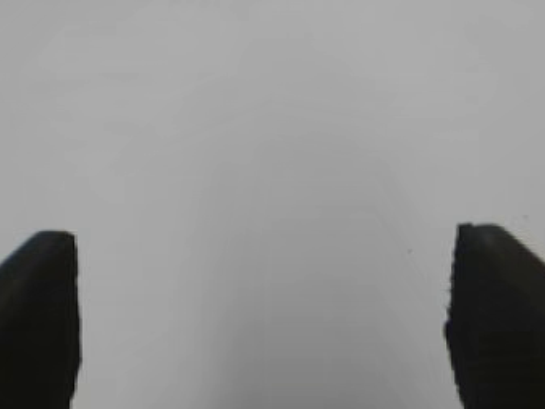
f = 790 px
1. is the point at (356, 293) further away than 70 centimetres from cam
Reply YES or NO.
NO
2. Is the point at (2, 388) farther from the camera than the point at (426, 244)? Reply YES or NO.
NO
3. How far is the point at (356, 293) away from the point at (232, 367)? Roughly is fine.
about 7 centimetres
4. how much further back is the point at (516, 96) compared to the point at (232, 367)
Roughly is fine.
about 7 centimetres
5. From this vantage point, how far off is the point at (151, 406)? Roughly is fine.
about 35 centimetres
